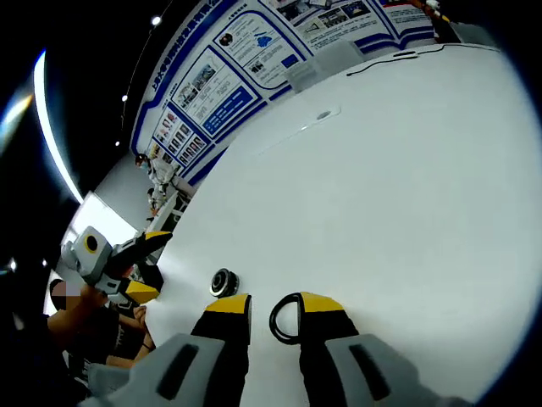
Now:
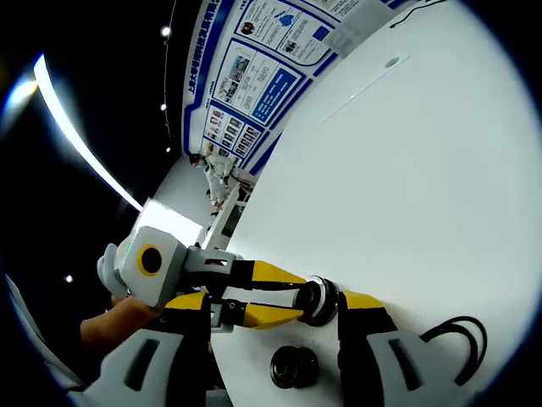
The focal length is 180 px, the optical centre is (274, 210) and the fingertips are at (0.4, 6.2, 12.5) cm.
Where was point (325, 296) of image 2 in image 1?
[228, 280]
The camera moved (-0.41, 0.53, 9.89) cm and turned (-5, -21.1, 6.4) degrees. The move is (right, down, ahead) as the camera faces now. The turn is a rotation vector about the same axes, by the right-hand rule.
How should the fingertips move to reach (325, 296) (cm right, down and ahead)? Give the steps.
Match in image 1: (228, 280)
Lens distortion: significant, but it mostly cancels in the depth
With the camera's turn undone = (228, 280) rotated by (5, 21.1, -6.4) degrees = (302, 262)
Parallax in y = 262 - 296 = -34 px
Pixels from centre = 262 - 210 = 52 px
Depth = (focal length * move down - pixels from centre * move ahead) / parallax = (180 * 0.53 - 52 * 9.89) / (-34) = (95.4 - 514.28) / (-34) = -418.88 / (-34) = 12.3 cm
Right of the camera: about 3.9 cm
Down from the camera: about 6.7 cm
From the fingertips = (right, down, depth) - fingertips = (3.9, 6.7, 12.3) - (0.4, 6.2, 12.5) = (3.5, 0.5, -0.2) cm
Between the fingers? maybe
